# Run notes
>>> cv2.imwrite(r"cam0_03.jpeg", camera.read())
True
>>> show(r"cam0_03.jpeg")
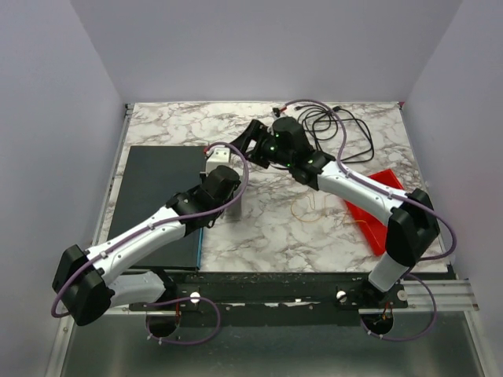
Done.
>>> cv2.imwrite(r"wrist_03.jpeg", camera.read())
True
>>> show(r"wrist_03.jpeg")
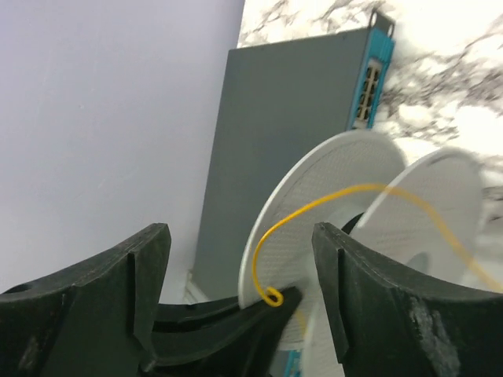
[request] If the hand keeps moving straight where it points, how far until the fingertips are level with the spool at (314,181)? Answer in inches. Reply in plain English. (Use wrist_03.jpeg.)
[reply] The remaining forward travel before the fingers are even with the spool at (314,181) is 2.2 inches.
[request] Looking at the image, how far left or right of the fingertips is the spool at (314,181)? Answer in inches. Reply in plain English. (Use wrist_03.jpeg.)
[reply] To be in line with the spool at (314,181), the fingertips should slide 1.9 inches to the right.
